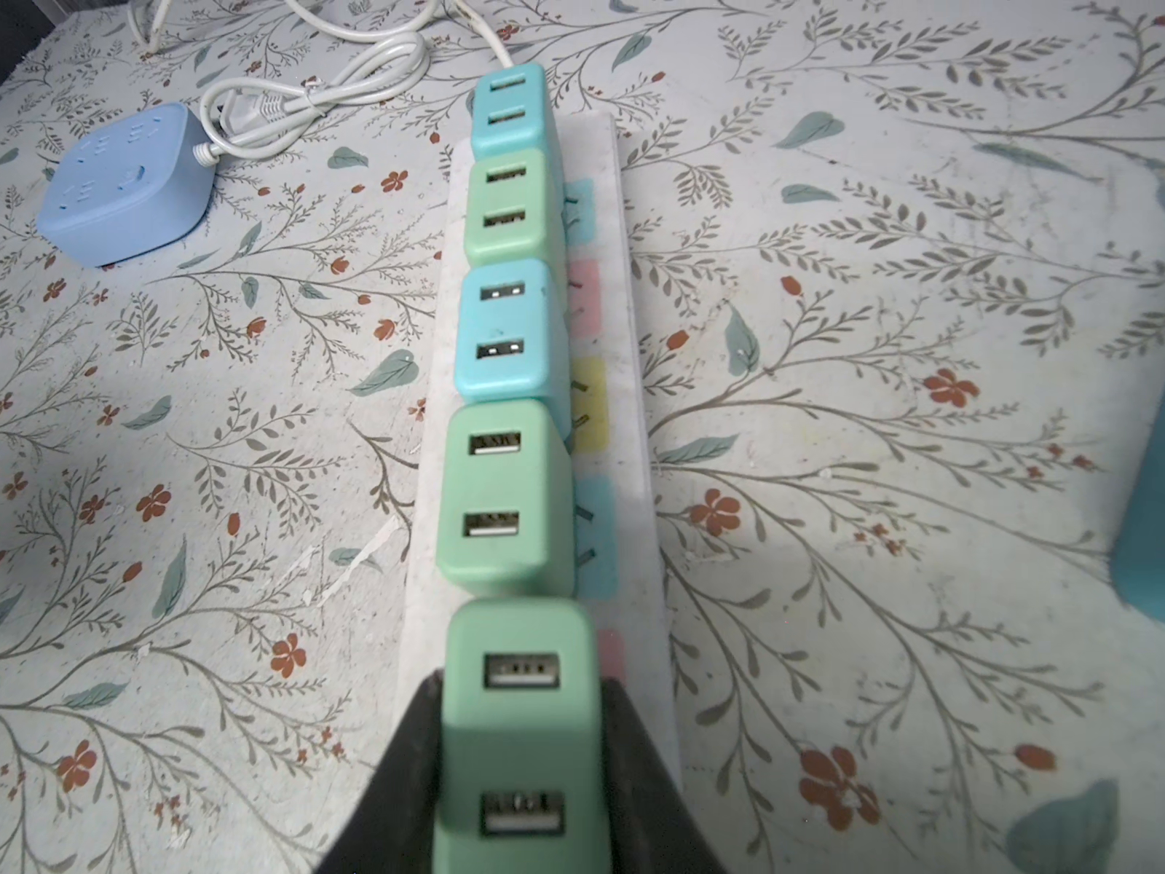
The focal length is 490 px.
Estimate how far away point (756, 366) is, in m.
0.188
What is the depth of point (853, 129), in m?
0.226
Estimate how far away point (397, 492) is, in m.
0.201
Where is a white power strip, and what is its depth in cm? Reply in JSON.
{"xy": [615, 520], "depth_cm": 14.6}
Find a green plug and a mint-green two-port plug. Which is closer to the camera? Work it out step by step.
Green plug: at (513, 229), depth ≈ 14.0 cm
Mint-green two-port plug: at (523, 802), depth ≈ 7.3 cm
Depths: 7.3 < 14.0
Closer: mint-green two-port plug
